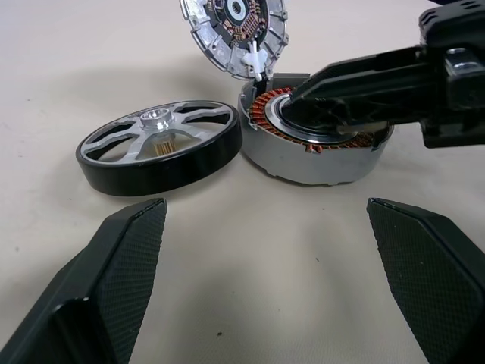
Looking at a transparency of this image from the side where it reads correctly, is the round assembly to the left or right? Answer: Left.
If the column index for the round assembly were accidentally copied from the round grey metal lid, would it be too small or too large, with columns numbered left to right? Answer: Too large.
